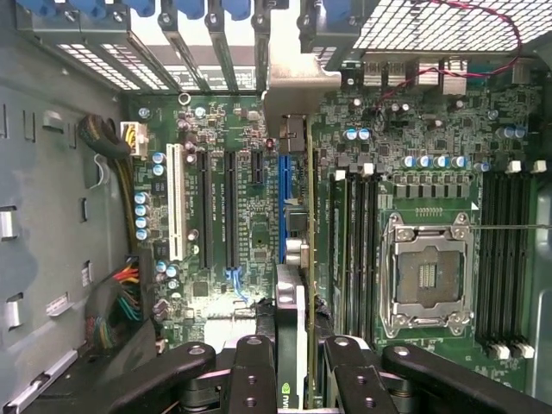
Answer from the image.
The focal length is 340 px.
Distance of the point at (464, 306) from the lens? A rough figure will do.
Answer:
28 cm
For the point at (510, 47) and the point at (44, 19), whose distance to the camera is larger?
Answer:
the point at (510, 47)
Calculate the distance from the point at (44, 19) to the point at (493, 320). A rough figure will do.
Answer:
35 cm
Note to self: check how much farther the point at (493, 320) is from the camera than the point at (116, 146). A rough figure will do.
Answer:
7 cm
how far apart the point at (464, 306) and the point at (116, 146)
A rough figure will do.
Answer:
29 cm
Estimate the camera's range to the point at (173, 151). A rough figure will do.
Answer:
25 cm
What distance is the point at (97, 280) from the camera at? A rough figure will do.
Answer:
22 cm
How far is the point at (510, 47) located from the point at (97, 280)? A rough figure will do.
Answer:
31 cm
